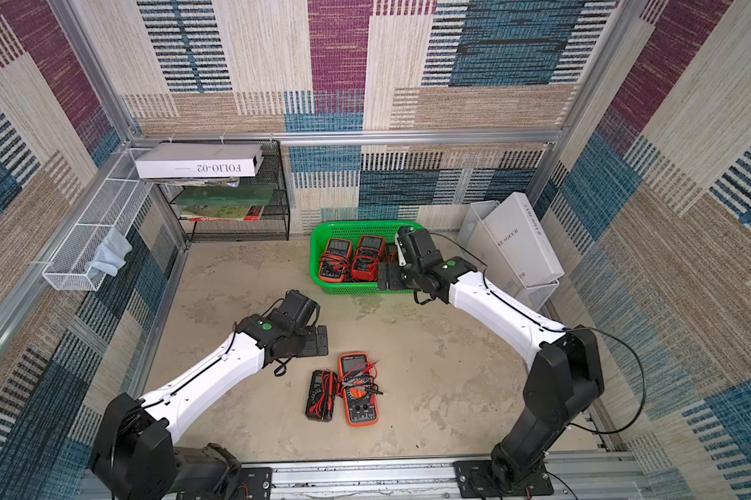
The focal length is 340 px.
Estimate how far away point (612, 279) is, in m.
0.828
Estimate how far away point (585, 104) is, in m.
0.882
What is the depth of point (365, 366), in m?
0.884
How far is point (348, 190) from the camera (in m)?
1.129
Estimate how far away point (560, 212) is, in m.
1.011
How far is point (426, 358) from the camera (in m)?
0.946
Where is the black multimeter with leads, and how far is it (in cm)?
(324, 384), 85.4 cm
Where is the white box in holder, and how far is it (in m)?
(514, 230), 0.959 m
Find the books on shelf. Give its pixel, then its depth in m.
(195, 203), 0.942 m
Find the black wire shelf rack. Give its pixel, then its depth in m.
(256, 209), 1.061 m
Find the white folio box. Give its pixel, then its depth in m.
(183, 158), 0.816 m
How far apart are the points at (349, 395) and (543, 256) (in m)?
0.602
